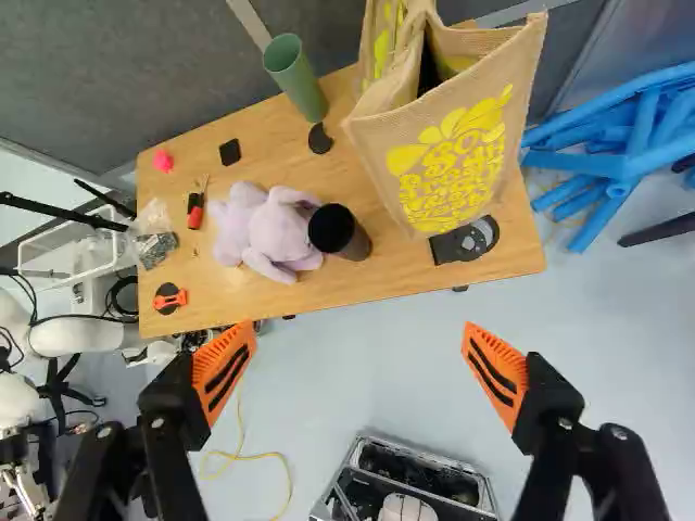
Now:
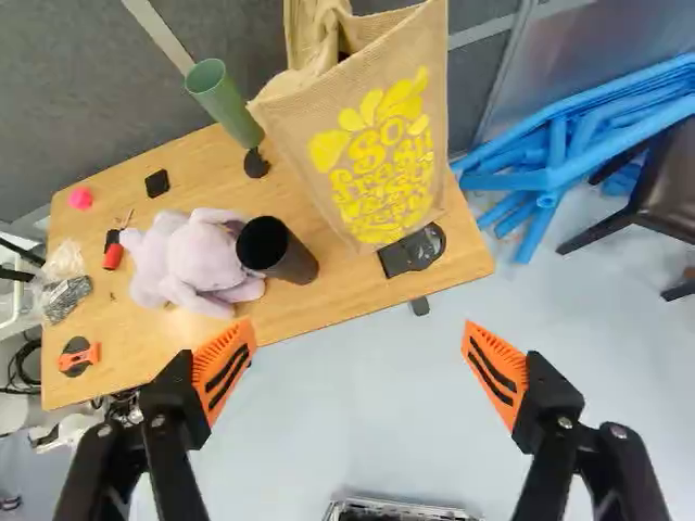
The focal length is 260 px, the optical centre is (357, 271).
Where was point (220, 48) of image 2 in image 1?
[294, 17]
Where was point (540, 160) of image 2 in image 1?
[620, 138]
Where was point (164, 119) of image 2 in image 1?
[236, 87]
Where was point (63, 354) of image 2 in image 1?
[156, 296]
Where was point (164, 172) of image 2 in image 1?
[236, 141]
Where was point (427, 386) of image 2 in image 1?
[454, 357]
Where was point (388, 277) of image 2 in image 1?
[436, 264]
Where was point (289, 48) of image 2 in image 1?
[367, 29]
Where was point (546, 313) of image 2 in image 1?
[592, 305]
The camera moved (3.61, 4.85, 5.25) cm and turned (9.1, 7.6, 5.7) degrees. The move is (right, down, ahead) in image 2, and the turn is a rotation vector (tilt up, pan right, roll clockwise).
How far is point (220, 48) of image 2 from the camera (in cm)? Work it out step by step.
Same point in image 1: (294, 17)
Lens distortion: small
Without the rotation = (294, 17) rotated by (-9.1, -7.6, -5.7) degrees = (245, 87)
Parallax in y = 87 - 48 = 39 px
Pixels from centre = 87 - 271 = -184 px
Depth = (focal length * move down - pixels from centre * move ahead) / parallax = (260 * 4.85 - (-184) * 5.25) / 39 = (1261 - (-966)) / 39 = 2227 / 39 = 57.1 cm
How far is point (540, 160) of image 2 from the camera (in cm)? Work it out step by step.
Same point in image 1: (620, 138)
Lens distortion: too large to triangulate
Depth by eye ≈ 108.0 cm
